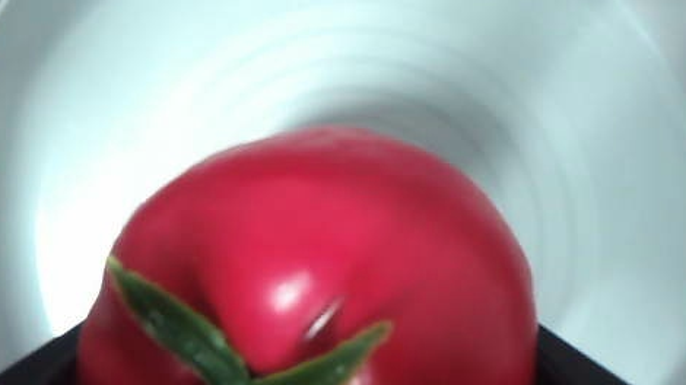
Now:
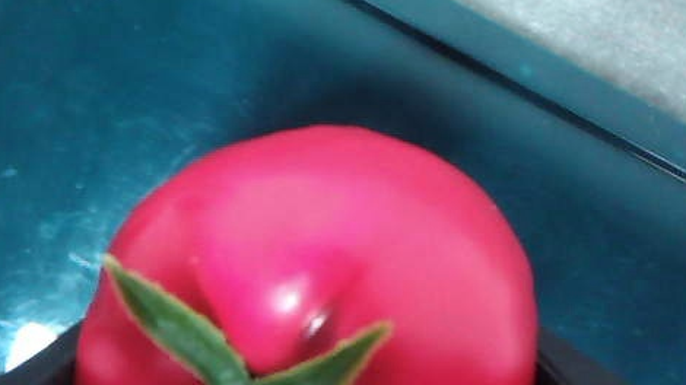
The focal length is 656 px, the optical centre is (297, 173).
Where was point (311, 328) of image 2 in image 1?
moved
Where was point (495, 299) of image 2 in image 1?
moved
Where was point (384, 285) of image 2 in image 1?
moved
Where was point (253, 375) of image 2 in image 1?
moved
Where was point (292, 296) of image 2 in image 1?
moved
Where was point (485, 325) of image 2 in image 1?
moved
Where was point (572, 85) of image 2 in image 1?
out of view
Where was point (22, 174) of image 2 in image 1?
out of view
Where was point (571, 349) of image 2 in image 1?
on the gripper
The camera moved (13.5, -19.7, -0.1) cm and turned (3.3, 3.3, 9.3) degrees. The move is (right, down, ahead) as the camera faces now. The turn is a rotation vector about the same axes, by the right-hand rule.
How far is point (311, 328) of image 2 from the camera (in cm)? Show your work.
Match in image 1: it moved, so can't triangulate
Depth by eye ≈ 8.3 cm
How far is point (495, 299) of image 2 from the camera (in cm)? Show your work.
Match in image 1: it moved, so can't triangulate
Depth by eye ≈ 8.6 cm
